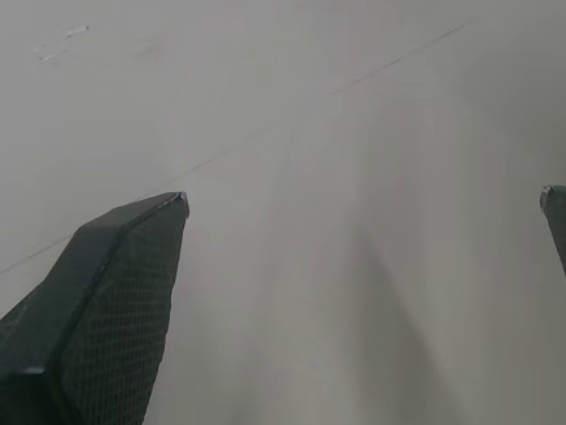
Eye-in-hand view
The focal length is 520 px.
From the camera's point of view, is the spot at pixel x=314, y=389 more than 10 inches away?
no

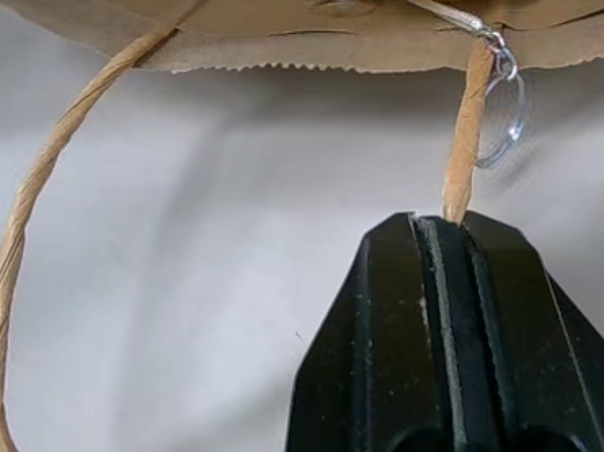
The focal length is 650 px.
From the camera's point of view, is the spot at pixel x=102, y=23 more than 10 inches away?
no

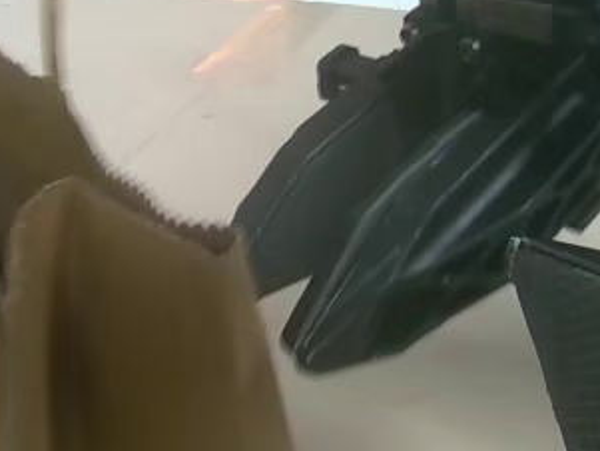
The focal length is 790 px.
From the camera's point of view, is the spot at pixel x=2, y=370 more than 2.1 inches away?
yes

